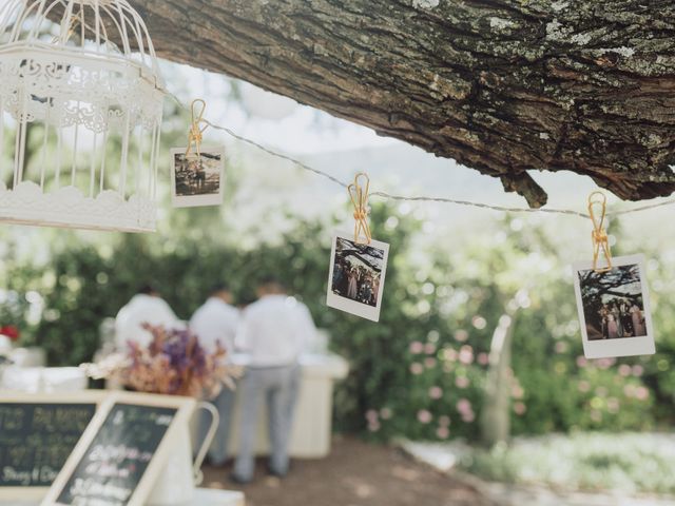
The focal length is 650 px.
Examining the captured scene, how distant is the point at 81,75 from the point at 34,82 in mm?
97

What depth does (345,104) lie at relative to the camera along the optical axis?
1583 millimetres

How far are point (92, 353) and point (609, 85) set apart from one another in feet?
22.6

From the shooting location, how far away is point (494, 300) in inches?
294

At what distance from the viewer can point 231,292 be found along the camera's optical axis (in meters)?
7.23

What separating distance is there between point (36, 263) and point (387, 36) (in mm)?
6789

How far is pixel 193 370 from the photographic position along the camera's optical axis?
2.38 metres

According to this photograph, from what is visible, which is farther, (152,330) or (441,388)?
(441,388)

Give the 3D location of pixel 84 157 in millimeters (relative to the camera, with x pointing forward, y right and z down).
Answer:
(7258, -2832, -1070)

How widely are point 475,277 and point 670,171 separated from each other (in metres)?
5.82

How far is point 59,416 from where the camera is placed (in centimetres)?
222

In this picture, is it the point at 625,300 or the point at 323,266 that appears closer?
the point at 625,300

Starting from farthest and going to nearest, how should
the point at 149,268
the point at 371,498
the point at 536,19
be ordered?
1. the point at 149,268
2. the point at 371,498
3. the point at 536,19

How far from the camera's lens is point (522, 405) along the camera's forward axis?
750cm

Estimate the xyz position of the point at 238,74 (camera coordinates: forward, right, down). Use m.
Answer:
(1.67, -0.25, -0.46)

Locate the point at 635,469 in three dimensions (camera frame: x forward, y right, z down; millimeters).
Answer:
(6074, 2796, 2034)

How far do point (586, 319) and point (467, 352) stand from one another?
226 inches

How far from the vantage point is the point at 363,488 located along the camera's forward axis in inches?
217

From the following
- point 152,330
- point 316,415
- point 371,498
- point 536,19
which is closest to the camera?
point 536,19

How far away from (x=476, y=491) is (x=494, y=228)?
112 inches

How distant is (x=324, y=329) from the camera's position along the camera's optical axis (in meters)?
7.25

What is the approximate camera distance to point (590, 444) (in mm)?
6855

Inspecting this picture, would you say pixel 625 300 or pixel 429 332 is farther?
pixel 429 332
